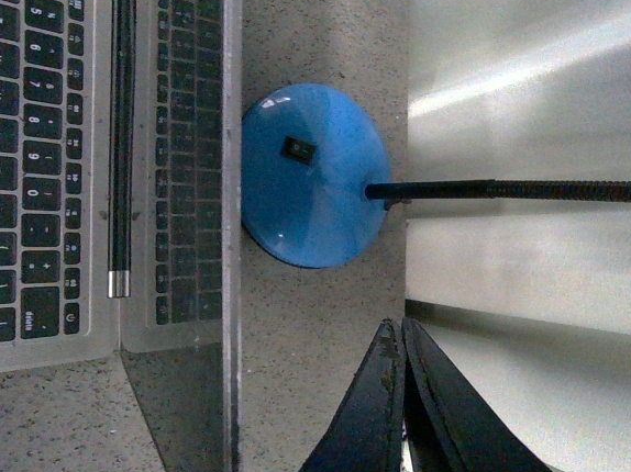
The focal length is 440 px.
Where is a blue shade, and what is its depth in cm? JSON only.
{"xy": [309, 213], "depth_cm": 31.6}
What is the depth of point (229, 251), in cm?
7.9
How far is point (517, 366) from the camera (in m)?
0.32
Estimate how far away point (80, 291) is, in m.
0.24
